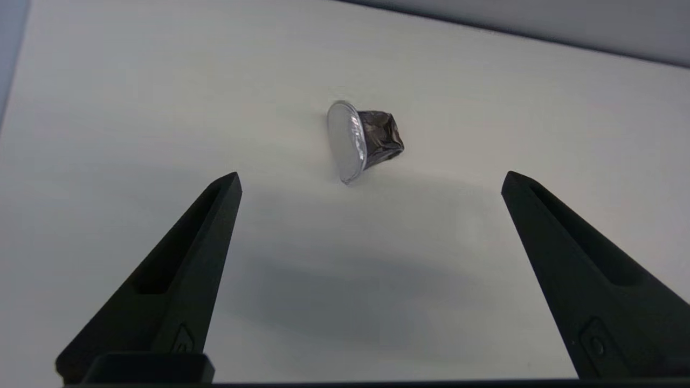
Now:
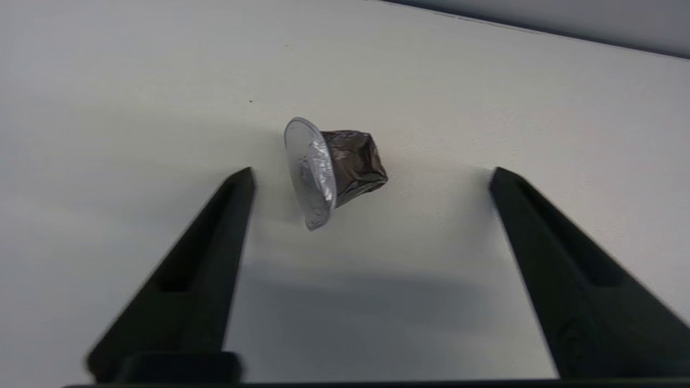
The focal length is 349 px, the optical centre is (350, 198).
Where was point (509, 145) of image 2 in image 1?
[499, 137]
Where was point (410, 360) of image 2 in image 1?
[426, 283]
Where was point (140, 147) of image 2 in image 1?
[248, 132]
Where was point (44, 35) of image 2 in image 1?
[191, 58]
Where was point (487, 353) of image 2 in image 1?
[481, 281]
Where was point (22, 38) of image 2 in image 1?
[178, 60]
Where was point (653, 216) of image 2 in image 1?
[603, 189]
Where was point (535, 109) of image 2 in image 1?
[518, 112]
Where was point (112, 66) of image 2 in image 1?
[233, 78]
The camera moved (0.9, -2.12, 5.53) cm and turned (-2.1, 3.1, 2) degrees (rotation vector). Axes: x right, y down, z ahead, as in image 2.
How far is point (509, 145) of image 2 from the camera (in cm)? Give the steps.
Same point in image 1: (499, 137)
Lens distortion: small
With the camera's turn undone = (499, 137) rotated by (2.1, -3.1, -2) degrees = (476, 120)
Parallax in x = 476 - 509 = -33 px
Pixels from centre = 476 - 350 = 126 px
Depth = (focal length · move right - pixels from centre · move ahead) / parallax = (349 · 0.9 - 126 · 5.53) / (-33) = (314.1 - 696.78) / (-33) = -382.68 / (-33) = 11.6 cm
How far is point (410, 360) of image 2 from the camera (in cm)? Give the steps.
Same point in image 1: (426, 283)
Lens distortion: small
With the camera's turn undone = (426, 283) rotated by (2.1, -3.1, -2) degrees = (409, 266)
Parallax in y = 266 - 360 = -94 px
Pixels from centre = 266 - 198 = 68 px
Depth = (focal length · move down - pixels from centre · move ahead) / parallax = (349 · (-2.12) - 68 · 5.53) / (-94) = (-739.88 - 376.04) / (-94) = -1115.92 / (-94) = 11.9 cm
